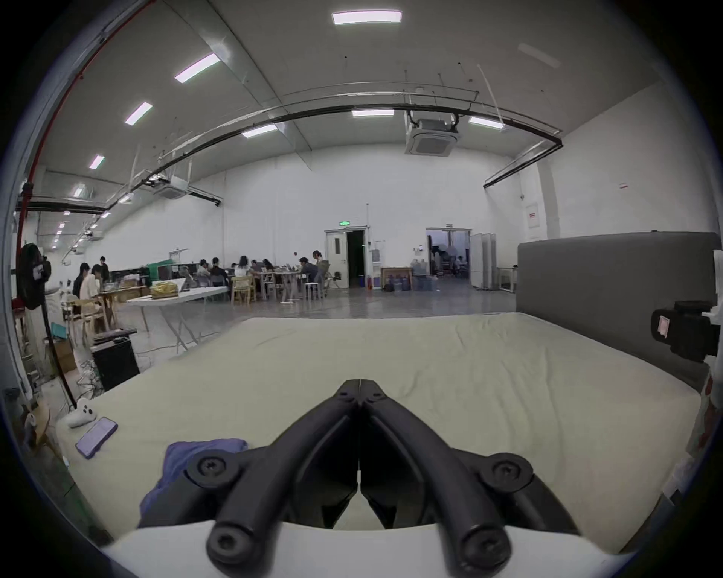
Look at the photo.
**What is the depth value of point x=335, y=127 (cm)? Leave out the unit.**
558.7

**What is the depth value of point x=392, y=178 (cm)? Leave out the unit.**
699.3

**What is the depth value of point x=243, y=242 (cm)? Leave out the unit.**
750.6

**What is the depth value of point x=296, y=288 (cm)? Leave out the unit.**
556.6

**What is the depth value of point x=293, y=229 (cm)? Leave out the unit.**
738.7

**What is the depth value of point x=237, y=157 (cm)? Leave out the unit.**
636.2

